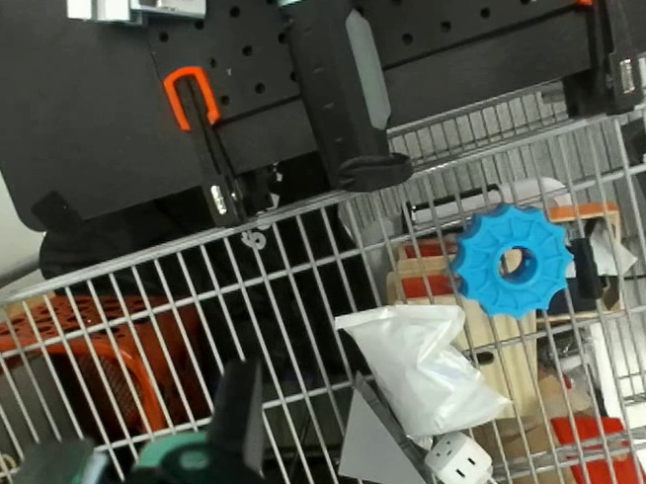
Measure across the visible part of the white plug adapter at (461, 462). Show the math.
Physical span ≈ 4.3 cm
Opposite edges: (442, 483), (478, 445)
Span in pixels = √((478 − 442)² + (483 − 445)²) = 52 px
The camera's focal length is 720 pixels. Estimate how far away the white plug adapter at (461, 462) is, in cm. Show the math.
Distance = focal length × physical span / span in pixels = 720 × 4.3 / 52 = 59.5 cm
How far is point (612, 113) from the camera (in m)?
0.47
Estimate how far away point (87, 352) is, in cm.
79.1
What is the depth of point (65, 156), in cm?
56.3
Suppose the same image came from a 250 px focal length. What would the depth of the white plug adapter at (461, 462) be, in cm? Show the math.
Distance = focal length × physical span / span in pixels = 250 × 4.3 / 52 = 20.7 cm
